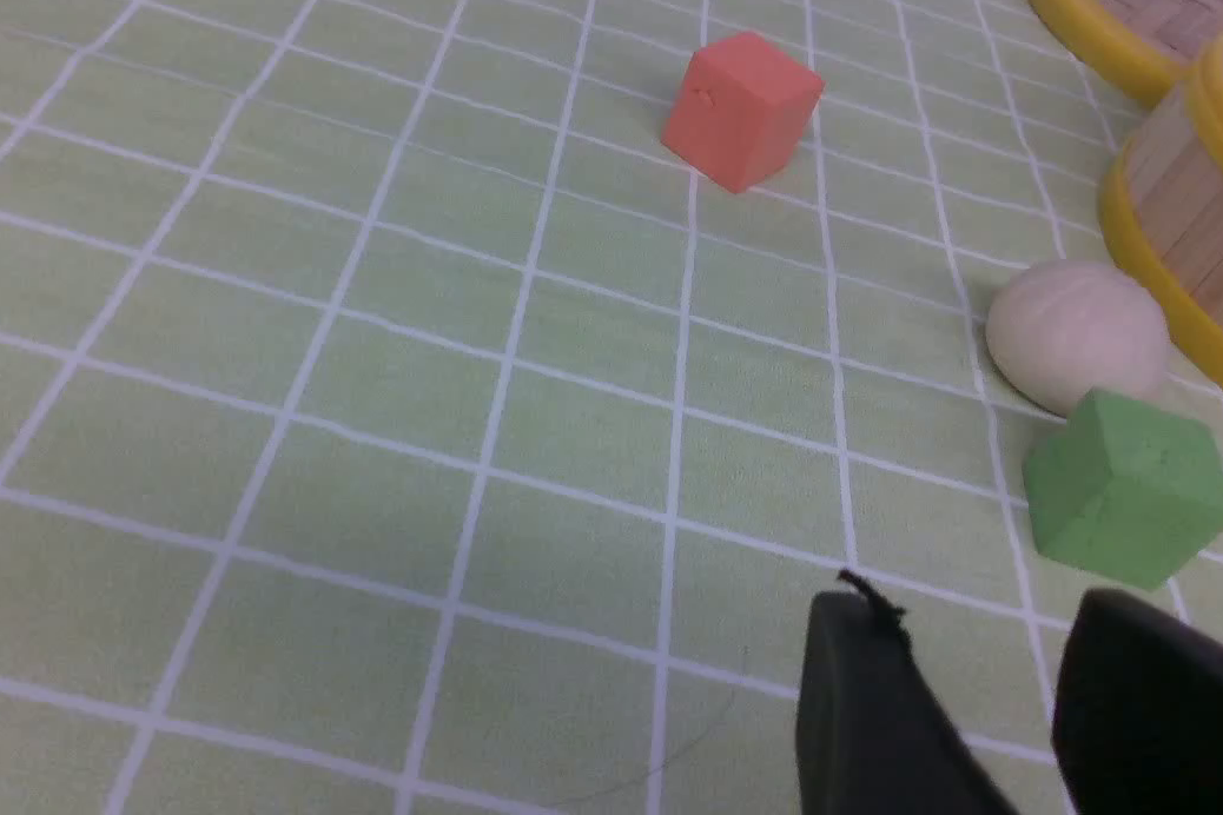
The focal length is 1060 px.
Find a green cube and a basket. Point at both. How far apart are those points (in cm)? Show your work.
Green cube: at (1125, 477), depth ~ 26.8 cm
Basket: at (1209, 180), depth ~ 37.2 cm
Difference in the image plane ~ 12.8 cm
Depth difference = 37.2 - 26.8 = 10.4 cm
Straight-line distance = sqrt(difference in the image plane**2 + depth difference**2) = sqrt(12.8**2 + 10.4**2) = 16.5 cm
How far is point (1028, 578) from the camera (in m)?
0.282
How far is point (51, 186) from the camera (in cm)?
28.0
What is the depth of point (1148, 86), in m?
0.523
